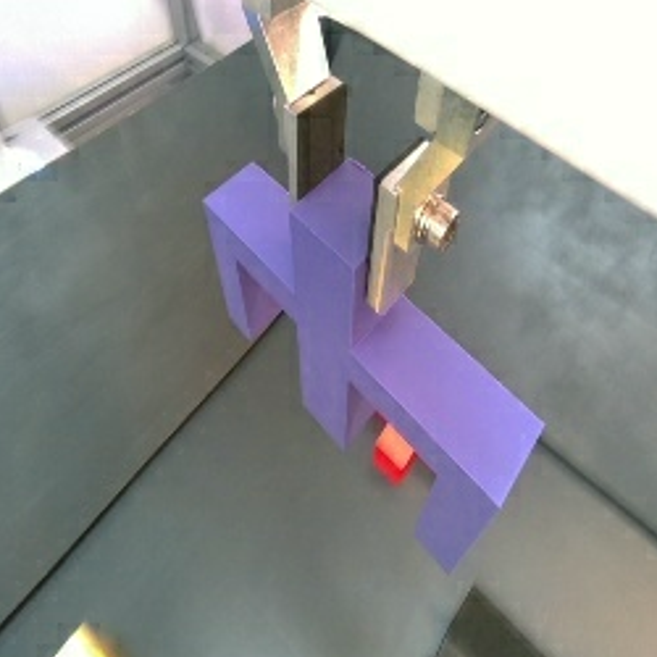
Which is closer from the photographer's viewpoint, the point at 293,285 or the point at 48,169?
the point at 293,285

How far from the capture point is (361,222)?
5.74 inches

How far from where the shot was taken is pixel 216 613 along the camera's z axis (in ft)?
1.088

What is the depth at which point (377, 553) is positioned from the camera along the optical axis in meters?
0.359

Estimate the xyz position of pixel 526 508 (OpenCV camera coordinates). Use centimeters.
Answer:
(18.4, 12.5, 38.0)

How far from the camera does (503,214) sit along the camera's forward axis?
1.426ft

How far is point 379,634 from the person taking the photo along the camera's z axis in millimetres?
328

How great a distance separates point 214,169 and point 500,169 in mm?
304

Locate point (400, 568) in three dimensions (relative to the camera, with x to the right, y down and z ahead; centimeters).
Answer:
(6.2, 15.5, 35.3)

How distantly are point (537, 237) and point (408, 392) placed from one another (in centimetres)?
33.8

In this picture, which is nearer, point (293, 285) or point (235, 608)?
point (293, 285)

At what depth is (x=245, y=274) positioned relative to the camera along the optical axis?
0.222m

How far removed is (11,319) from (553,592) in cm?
47.6

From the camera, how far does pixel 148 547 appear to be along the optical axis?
1.161 ft

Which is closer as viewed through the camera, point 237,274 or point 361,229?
point 361,229

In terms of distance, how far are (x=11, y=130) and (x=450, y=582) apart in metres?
0.773

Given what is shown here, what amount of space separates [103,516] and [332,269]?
33.2 cm

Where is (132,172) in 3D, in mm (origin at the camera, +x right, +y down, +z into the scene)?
(-182, -109, 379)

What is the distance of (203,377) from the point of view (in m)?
0.417

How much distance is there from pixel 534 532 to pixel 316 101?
0.359 meters

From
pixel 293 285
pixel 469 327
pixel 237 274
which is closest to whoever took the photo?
pixel 293 285

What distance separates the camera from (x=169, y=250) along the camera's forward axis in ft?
1.302

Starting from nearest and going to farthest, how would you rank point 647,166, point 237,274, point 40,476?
point 647,166, point 237,274, point 40,476
